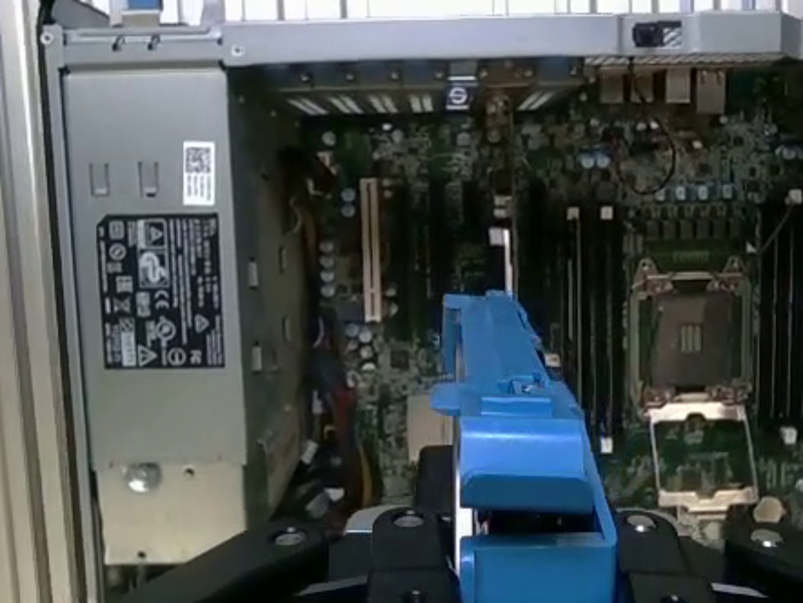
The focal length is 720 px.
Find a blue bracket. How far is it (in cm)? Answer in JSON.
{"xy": [524, 444], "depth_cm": 11.6}
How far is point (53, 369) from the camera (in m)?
0.478
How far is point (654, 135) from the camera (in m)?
0.436
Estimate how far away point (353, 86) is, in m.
0.331
